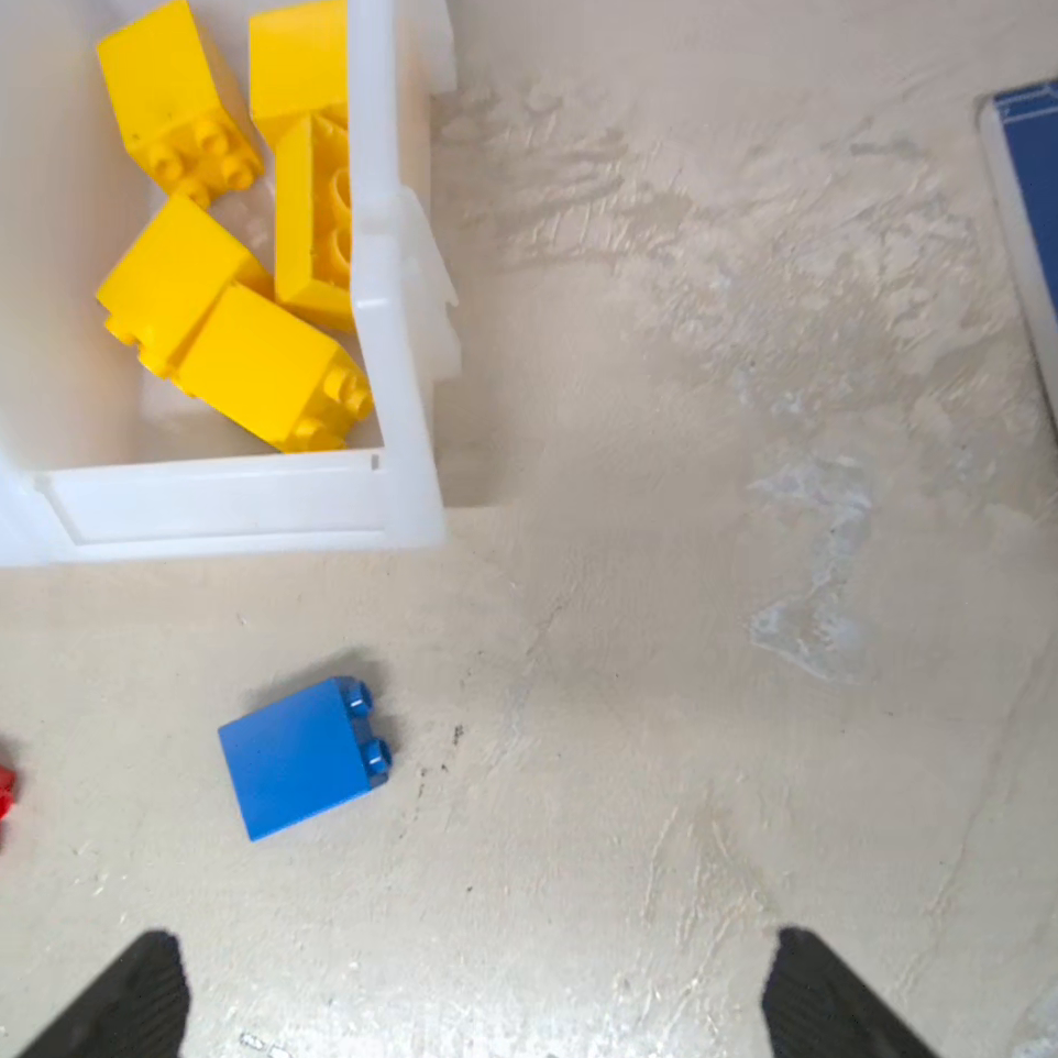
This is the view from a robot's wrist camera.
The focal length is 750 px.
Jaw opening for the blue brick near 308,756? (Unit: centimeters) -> 4.1 centimeters
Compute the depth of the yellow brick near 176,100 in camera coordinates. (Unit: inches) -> 8.7 inches
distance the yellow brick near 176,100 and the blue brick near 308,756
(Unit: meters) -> 0.184 meters
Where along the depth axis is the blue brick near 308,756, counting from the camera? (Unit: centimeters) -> 20.8 centimeters
